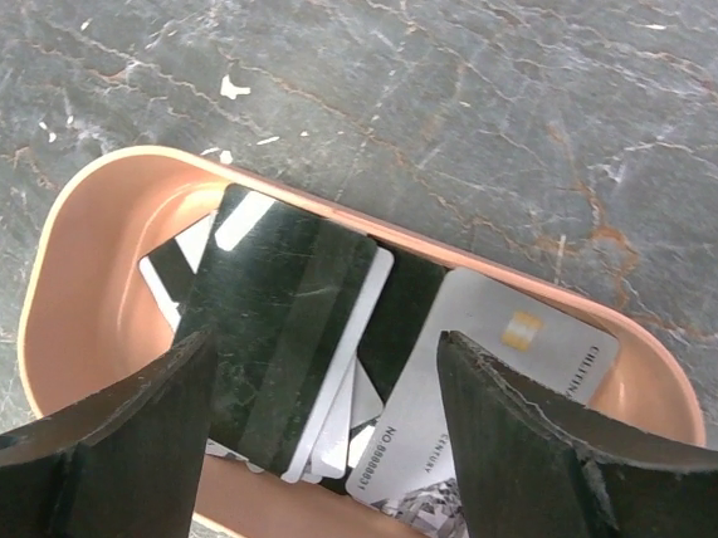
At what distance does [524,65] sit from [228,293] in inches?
4.67

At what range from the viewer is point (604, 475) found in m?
0.060

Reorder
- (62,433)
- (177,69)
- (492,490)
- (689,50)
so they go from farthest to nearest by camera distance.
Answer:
(177,69)
(689,50)
(492,490)
(62,433)

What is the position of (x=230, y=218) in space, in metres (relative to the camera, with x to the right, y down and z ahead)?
(-0.042, -0.016, 0.174)

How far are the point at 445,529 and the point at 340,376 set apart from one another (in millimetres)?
62

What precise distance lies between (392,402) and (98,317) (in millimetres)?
108

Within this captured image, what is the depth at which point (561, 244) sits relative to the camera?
17.5 centimetres

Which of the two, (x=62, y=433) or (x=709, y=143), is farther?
(x=709, y=143)

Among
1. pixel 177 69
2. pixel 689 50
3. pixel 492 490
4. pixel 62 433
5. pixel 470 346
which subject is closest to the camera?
pixel 62 433

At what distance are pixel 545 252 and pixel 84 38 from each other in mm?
181

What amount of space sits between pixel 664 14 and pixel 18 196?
234mm

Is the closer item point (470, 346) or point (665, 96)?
point (470, 346)

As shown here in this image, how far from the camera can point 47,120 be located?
203mm

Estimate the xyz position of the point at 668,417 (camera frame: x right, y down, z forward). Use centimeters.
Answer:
(8.1, 3.9, 14.5)

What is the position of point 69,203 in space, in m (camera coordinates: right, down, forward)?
(-0.086, -0.020, 0.158)

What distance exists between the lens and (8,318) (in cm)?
21.3

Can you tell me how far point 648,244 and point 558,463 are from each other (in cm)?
12.2

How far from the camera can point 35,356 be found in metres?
0.165

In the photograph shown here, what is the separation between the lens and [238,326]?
0.177 metres

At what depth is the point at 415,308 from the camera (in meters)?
0.173

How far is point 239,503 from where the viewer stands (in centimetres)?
16.7

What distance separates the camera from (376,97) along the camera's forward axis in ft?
0.595

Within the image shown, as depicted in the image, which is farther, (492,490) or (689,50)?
(689,50)
